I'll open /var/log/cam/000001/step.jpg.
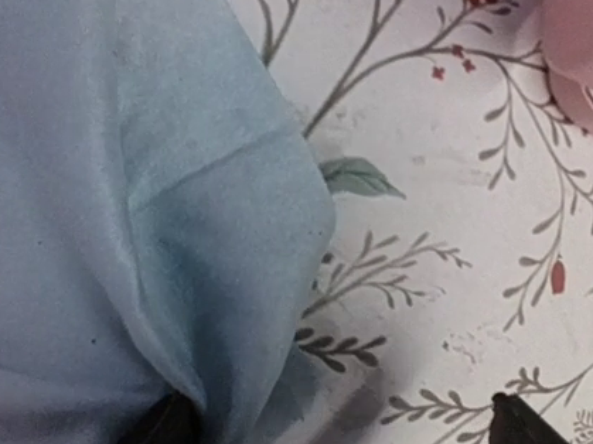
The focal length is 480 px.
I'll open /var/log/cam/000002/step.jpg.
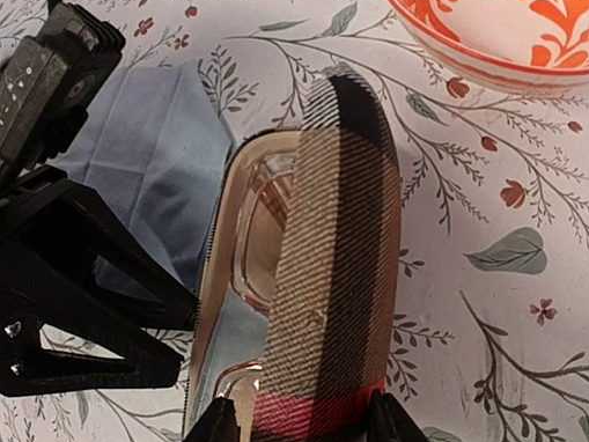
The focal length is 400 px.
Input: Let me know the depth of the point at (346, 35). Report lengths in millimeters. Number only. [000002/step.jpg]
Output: 189
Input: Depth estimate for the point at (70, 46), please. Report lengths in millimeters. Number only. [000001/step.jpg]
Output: 85
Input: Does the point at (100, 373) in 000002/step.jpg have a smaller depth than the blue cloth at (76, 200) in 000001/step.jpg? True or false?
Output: False.
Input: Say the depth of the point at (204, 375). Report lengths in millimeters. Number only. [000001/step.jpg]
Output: 97
